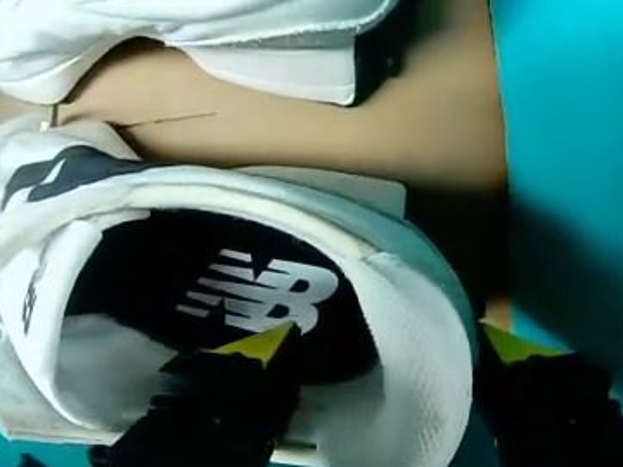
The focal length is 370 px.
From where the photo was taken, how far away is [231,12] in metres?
0.089

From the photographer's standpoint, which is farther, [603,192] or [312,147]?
[312,147]

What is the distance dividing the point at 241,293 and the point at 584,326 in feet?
0.411

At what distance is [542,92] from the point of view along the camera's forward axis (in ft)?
0.371

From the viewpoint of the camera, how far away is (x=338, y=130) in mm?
161

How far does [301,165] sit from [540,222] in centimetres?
10.7

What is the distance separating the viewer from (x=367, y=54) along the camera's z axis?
13.3cm

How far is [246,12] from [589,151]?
0.378 feet

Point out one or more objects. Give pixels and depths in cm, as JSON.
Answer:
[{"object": "brown cardboard liner", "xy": [421, 120], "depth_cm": 15.5}]

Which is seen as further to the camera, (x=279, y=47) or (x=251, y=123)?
(x=251, y=123)

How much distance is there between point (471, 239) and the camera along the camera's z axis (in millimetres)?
160

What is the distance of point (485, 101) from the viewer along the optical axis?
0.150m

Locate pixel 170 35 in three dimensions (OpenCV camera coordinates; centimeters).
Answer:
(-5.1, -6.4, 10.5)

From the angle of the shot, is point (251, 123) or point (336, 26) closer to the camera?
point (336, 26)

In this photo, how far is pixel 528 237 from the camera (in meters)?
0.139

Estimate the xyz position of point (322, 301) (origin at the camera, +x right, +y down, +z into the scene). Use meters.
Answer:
(0.004, 0.024, 0.130)

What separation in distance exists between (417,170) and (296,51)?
7.6 centimetres

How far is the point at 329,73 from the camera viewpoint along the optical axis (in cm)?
13.6
